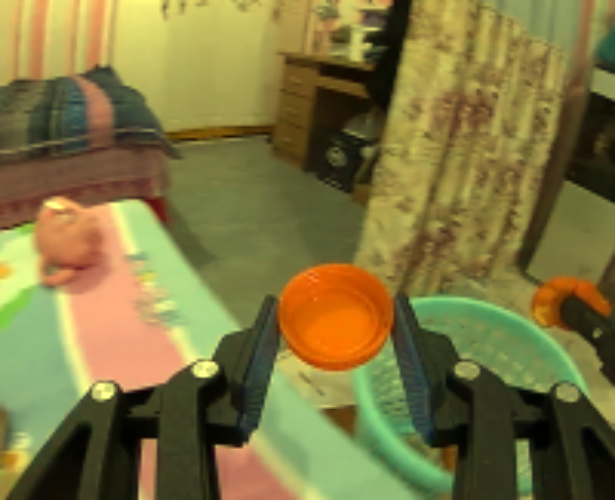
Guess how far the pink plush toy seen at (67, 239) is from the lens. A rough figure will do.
Maybe 32 centimetres.
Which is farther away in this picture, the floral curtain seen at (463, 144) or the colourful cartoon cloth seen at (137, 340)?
the floral curtain
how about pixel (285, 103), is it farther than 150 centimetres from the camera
Yes.
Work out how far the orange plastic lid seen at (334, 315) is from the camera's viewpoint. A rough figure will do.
Approximately 13 centimetres.
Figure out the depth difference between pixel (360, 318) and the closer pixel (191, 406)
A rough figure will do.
The gap is 6 centimetres.
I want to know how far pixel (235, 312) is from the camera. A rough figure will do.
That's 105 centimetres.
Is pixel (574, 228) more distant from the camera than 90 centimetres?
Yes.
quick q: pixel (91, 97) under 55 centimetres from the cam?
No.
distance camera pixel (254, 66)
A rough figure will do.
Around 247 centimetres.
